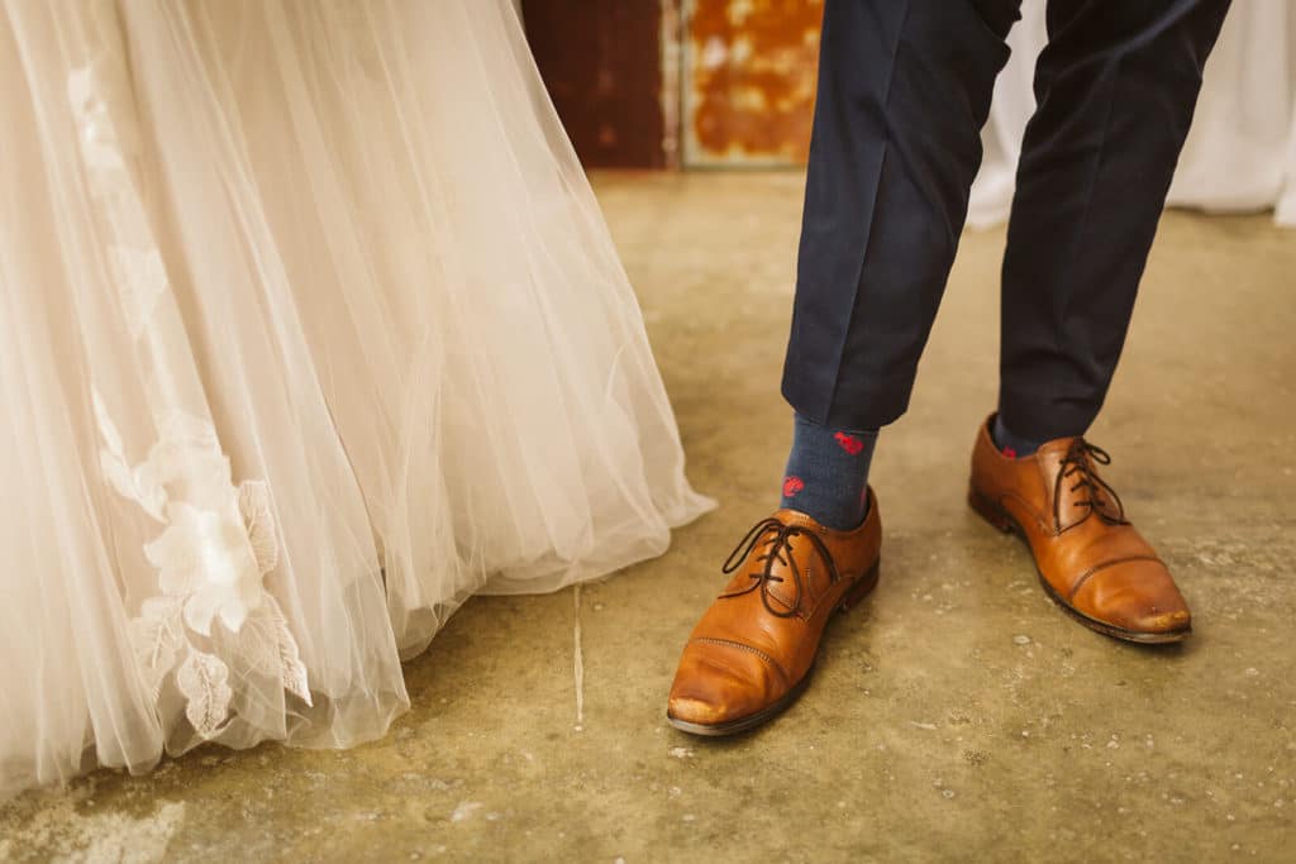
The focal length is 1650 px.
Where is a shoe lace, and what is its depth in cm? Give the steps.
Pixel: (775, 554)
Opposite edges: (729, 555), (835, 566)
Apparent span = sqrt((835 - 729)**2 + (566 - 555)**2) = 107 px
Real span ~ 9.9 cm
Depth = focal length * real span / apparent span = 1650 * 9.9 / 107 = 152.7 cm
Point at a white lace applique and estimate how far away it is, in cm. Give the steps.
Pixel: (186, 450)
Opposite edges: (94, 0), (228, 720)
Apparent span = sqrt((228 - 94)**2 + (720 - 0)**2) = 732 px
Real span ~ 59.6 cm
Depth = focal length * real span / apparent span = 1650 * 59.6 / 732 = 134.3 cm
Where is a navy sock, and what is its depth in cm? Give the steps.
Pixel: (828, 475)
Opposite edges: (824, 426), (833, 529)
Apparent span = sqrt((833 - 824)**2 + (529 - 426)**2) = 103 px
Real span ~ 9.4 cm
Depth = focal length * real span / apparent span = 1650 * 9.4 / 103 = 150.6 cm
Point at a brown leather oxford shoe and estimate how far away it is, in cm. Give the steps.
Pixel: (770, 619)
Opposite edges: (687, 731), (871, 490)
Apparent span = sqrt((871 - 687)**2 + (731 - 490)**2) = 303 px
Real span ~ 26.9 cm
Depth = focal length * real span / apparent span = 1650 * 26.9 / 303 = 146.5 cm
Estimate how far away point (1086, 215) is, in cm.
152.1
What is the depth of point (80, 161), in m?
1.276
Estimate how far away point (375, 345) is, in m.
1.453
